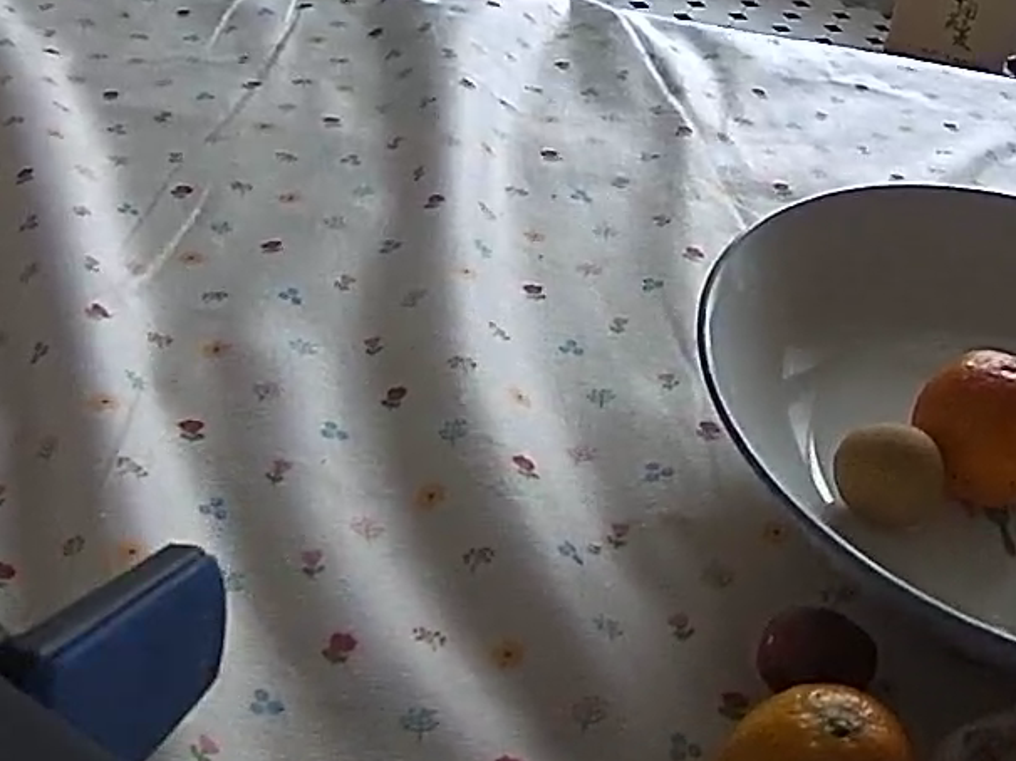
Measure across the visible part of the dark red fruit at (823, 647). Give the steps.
Real size ≈ 2.6 cm
Edge pixels: (756, 650), (875, 646)
Apparent size = √((875 − 756)² + (650 − 646)²) = 119 px
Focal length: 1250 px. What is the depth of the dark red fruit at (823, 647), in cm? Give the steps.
Depth = focal length × real size / apparent size = 1250 × 2.6 / 119 = 27.3 cm
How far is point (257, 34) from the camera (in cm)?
50.9
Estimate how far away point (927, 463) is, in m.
0.304
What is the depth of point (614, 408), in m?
0.341
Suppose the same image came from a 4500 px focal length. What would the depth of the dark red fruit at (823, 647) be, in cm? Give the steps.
Depth = focal length × real size / apparent size = 4500 × 2.6 / 119 = 98.3 cm
